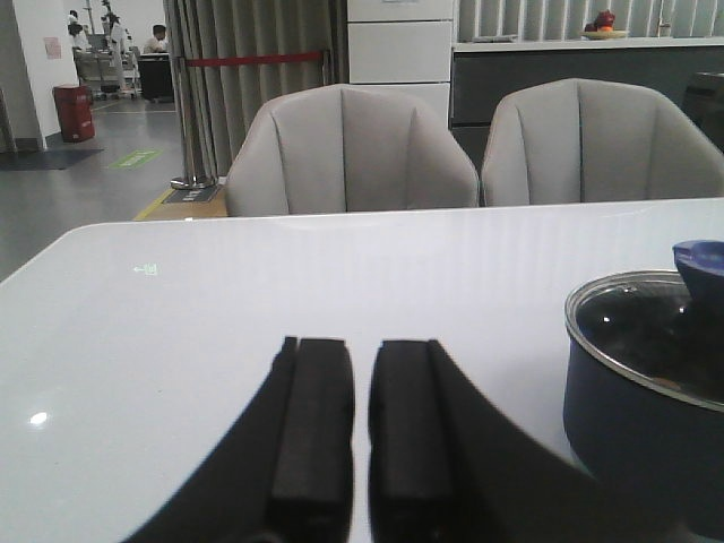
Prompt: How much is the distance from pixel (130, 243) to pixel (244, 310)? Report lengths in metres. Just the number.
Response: 0.262

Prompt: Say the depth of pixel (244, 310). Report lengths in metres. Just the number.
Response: 0.581

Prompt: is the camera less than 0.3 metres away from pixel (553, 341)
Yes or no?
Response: No

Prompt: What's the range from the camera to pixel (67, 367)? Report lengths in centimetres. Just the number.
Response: 49.1

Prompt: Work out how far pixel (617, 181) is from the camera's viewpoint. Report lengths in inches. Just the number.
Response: 45.7

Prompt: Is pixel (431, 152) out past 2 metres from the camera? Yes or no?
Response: No

